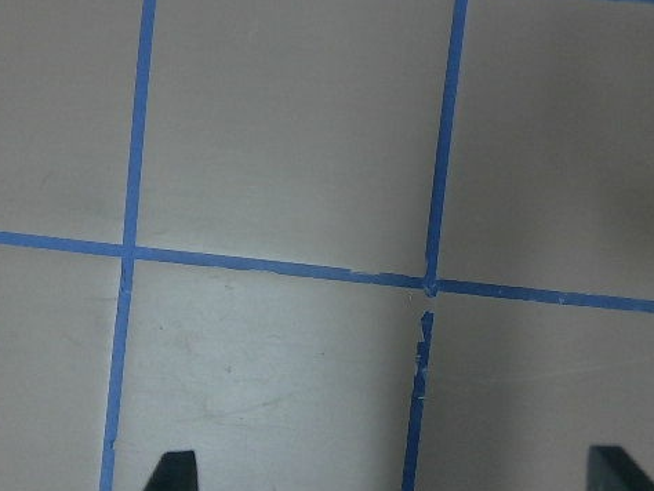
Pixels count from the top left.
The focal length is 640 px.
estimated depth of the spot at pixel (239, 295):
20 inches
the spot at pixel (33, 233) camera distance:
20 inches
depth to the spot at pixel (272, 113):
20 inches
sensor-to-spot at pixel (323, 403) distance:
20 inches
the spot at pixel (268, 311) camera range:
20 inches
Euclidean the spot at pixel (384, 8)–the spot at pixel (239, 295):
10 inches
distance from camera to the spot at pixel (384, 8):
19 inches
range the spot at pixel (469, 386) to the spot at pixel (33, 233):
14 inches
